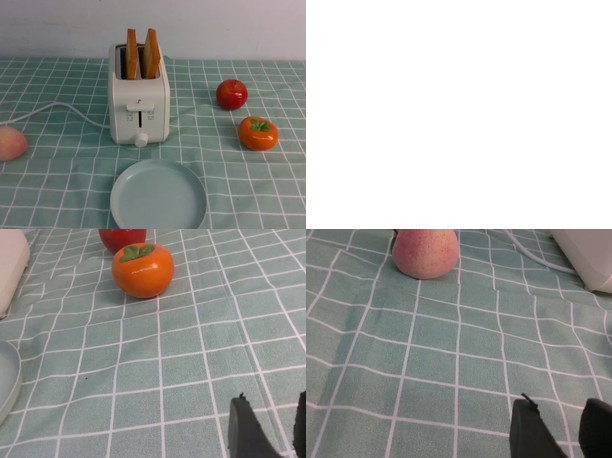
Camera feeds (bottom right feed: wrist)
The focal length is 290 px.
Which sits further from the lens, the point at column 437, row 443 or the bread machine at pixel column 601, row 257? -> the bread machine at pixel column 601, row 257
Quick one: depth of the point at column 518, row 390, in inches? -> 10.5in
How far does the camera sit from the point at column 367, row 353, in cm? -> 23.7cm
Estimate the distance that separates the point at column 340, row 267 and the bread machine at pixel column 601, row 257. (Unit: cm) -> 32.8cm
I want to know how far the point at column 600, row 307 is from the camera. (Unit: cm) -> 41.1cm
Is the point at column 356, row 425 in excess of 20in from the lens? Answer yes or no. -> no
